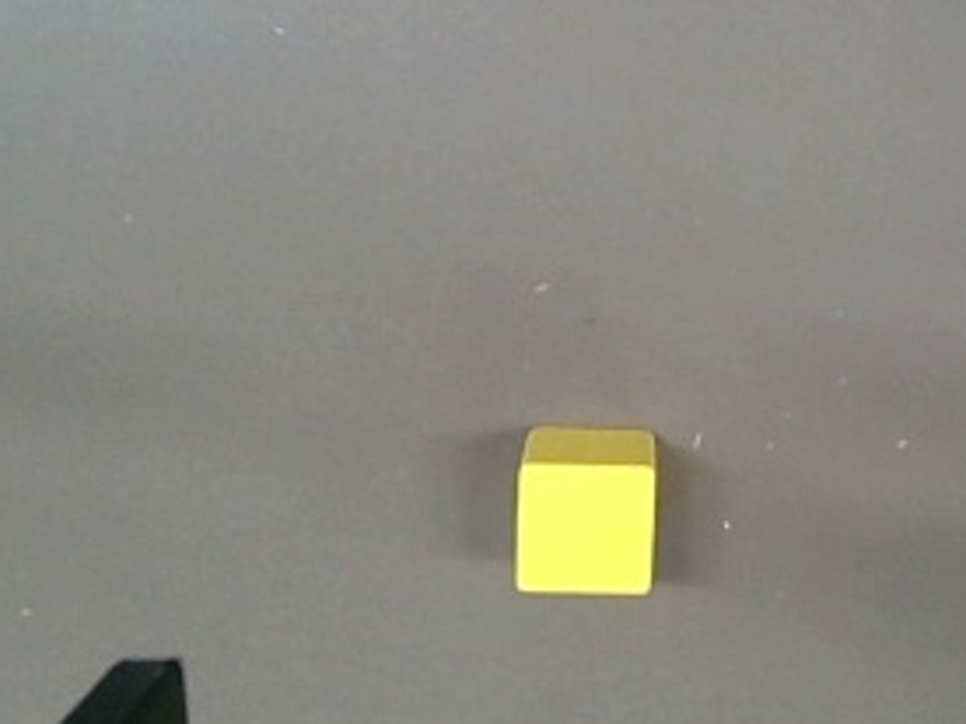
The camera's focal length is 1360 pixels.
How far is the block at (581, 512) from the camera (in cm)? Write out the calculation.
Physical size ≈ 5.2 cm
Edge pixels: (516, 512), (659, 512)
Size in the image = 659 - 516 = 143 px
Distance from the camera = focal length * physical size / size in the image = 1360 * 5.2 / 143 = 49.5 cm
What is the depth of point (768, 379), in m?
0.54
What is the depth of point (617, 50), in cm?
52.1
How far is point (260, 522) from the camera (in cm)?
54.4
